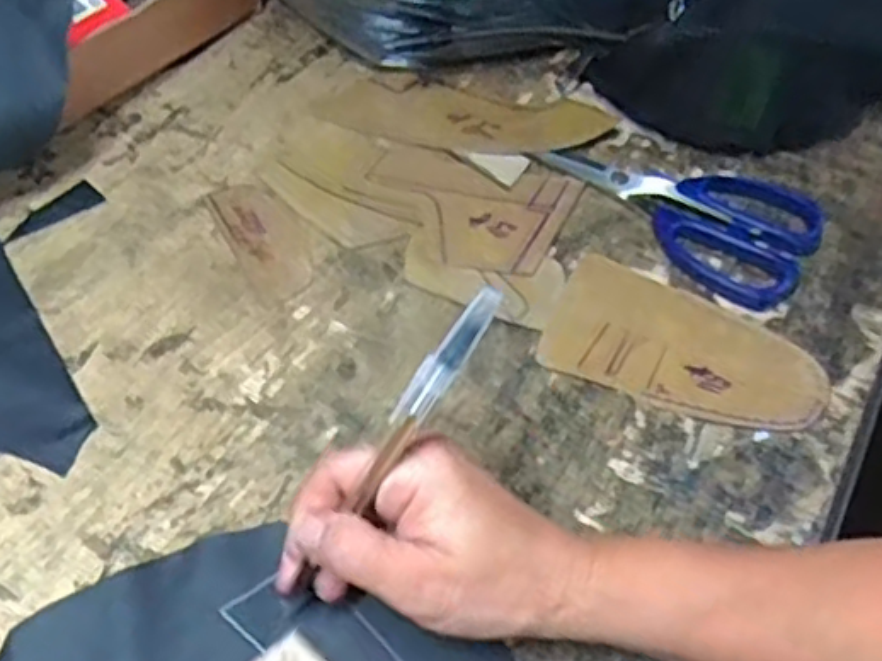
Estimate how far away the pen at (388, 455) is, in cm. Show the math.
Edges: (493, 287), (292, 592)
Actual size across the view ≈ 13.1 cm
Size in the image = √((493 - 292)² + (592 - 287)²) = 365 px
Focal length ≈ 950 px
Distance = focal length × actual size / size in the image = 950 × 13.1 / 365 = 34.1 cm
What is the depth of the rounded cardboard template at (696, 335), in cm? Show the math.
Edges: (554, 303), (820, 415)
Actual size across the view ≈ 14.2 cm
Size in the image = √((820 - 554)² + (415 - 303)²) = 289 px
Distance = focal length × actual size / size in the image = 950 × 14.2 / 289 = 46.7 cm
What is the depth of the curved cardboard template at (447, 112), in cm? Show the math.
Edges: (315, 104), (605, 136)
Actual size across the view ≈ 17.5 cm
Size in the image = √((605 - 315)² + (136 - 104)²) = 292 px
Distance = focal length × actual size / size in the image = 950 × 17.5 / 292 = 56.9 cm
